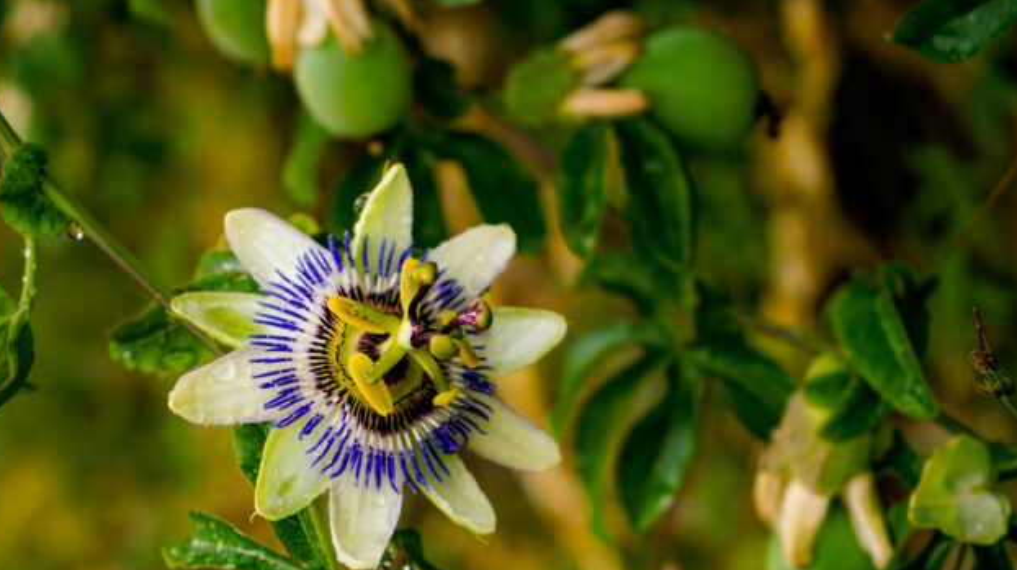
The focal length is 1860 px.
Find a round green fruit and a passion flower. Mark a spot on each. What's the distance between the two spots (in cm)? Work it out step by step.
Round green fruit: at (697, 87), depth ≈ 45.3 cm
Passion flower: at (370, 368), depth ≈ 36.0 cm
Gap across the image ≈ 10.3 cm
Depth gap = 45.3 - 36.0 = 9.3 cm
Straight-line distance = √(gap across the image² + depth gap²) = √(10.3² + 9.3²) = 13.9 cm
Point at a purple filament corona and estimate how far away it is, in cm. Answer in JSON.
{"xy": [331, 394], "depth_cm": 36.5}
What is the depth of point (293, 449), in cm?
35.5
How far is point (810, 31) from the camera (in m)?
0.63
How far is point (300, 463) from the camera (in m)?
0.35
